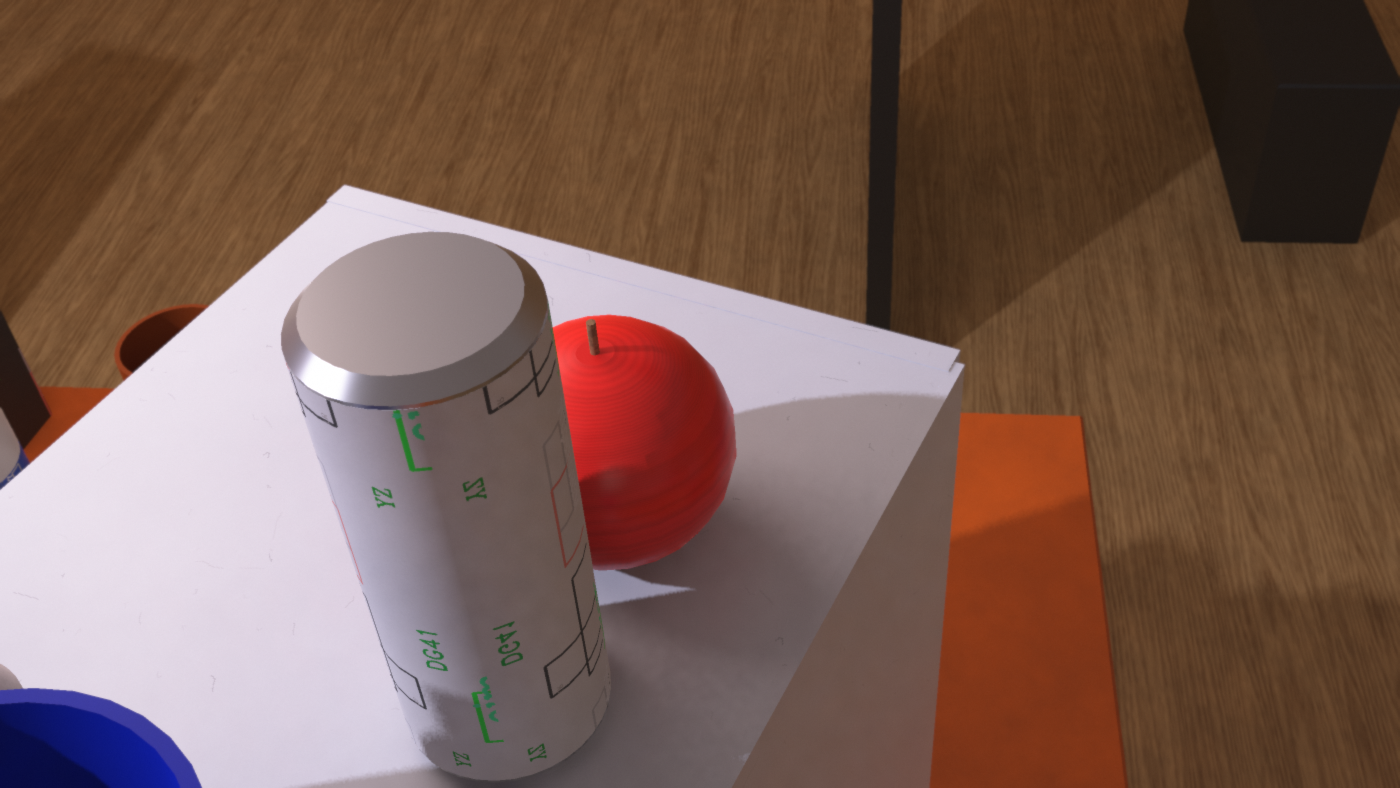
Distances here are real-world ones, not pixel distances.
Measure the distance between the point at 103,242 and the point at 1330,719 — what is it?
2.037 m

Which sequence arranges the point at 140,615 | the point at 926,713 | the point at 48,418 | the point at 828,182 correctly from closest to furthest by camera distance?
the point at 140,615 < the point at 926,713 < the point at 48,418 < the point at 828,182

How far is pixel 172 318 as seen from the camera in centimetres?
91.5

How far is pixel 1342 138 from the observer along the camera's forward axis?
2174 mm

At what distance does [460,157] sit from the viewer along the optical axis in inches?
103.91

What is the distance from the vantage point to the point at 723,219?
8.044 ft

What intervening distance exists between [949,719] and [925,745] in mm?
162

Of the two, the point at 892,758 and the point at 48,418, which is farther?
the point at 48,418

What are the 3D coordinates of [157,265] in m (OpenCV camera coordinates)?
(-0.910, -0.215, 2.452)

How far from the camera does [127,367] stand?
89.5 cm

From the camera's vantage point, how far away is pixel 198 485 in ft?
1.459

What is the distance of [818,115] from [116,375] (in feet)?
4.214

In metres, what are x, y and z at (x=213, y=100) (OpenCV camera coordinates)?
(-0.945, -0.570, 2.840)

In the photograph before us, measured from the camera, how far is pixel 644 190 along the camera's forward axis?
8.294 feet

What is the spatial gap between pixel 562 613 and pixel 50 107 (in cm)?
288.1

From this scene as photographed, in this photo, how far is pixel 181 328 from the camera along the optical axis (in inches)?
36.29

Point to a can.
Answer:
(457, 495)

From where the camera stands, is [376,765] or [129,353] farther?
[129,353]
